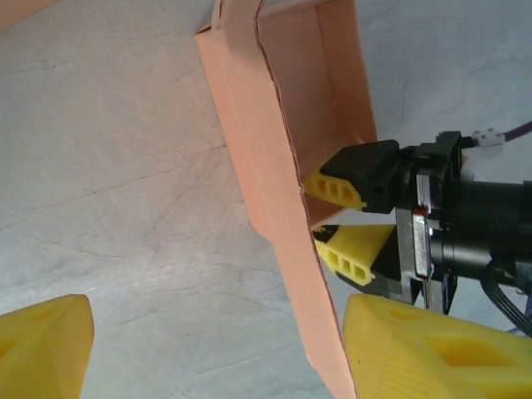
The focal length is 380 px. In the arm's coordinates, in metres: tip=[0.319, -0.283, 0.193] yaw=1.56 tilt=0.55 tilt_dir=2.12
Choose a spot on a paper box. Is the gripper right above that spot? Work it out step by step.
Paper box: at (284, 66)
Where the gripper would land: (91, 186)
Offset right in the picture ≈ 0.142 m
Offset up in the picture ≈ 0.079 m
Picture right, in the arm's axes = (cos(yaw), sin(yaw)) = (cos(1.56), sin(1.56)) = (0.011, 1.000)
Picture up, in the arm's axes = (-sin(yaw), cos(yaw)) = (-1.000, 0.011)
Move = offset right × picture right + offset up × picture up = 0.142 × (0.011, 1.000) + 0.079 × (-1.000, 0.011) = (-0.077, 0.143) m
Target = tip + move = (0.319, -0.283) + (-0.077, 0.143) = (0.242, -0.140) m
Length of the move = √((-0.077)² + 0.143²) = 0.162 m
Lined up (within 0.02 m)? 0.162 ≥ 0.02, so no
